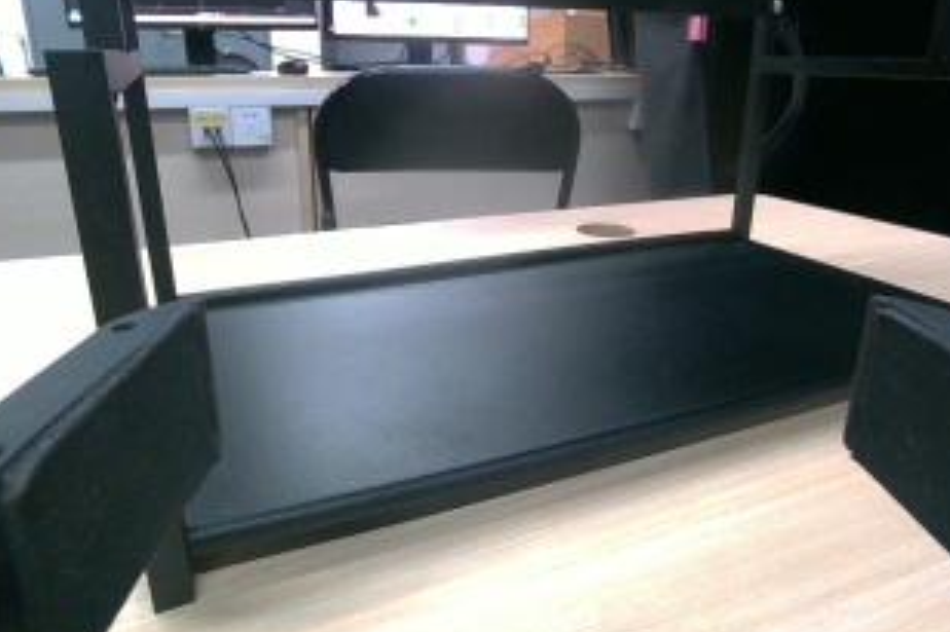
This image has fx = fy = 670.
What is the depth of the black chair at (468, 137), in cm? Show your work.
Actual span ≈ 44.9 cm
Edges: (309, 152), (579, 127)
Apparent span = √((579 - 309)² + (152 - 127)²) = 271 px
Depth = focal length × actual span / apparent span = 670 × 44.9 / 271 = 111.0 cm
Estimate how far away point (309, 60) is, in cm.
193.5
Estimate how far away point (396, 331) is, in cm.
31.8
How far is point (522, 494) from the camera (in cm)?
21.4
